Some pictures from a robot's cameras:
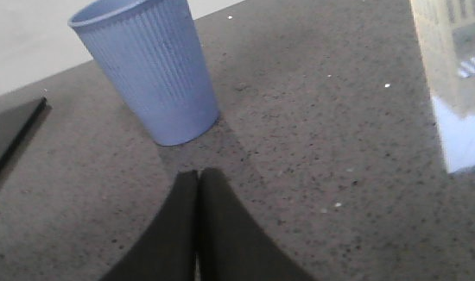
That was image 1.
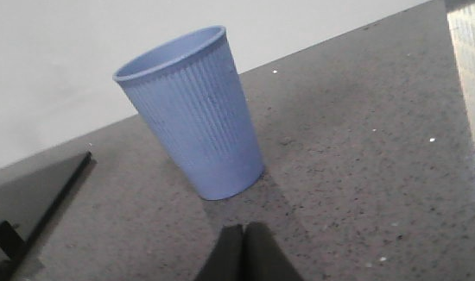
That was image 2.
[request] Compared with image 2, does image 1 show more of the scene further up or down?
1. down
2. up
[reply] 1
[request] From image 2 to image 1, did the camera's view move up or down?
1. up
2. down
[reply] 2
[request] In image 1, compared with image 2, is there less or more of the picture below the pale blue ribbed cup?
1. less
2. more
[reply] 2
